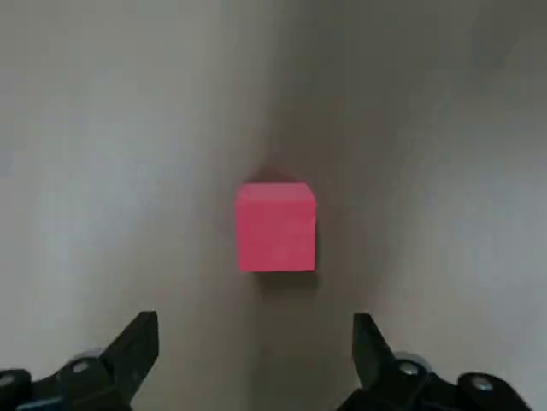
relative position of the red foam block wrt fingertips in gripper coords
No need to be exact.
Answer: Right 1 cm, up 3 cm, forward 10 cm
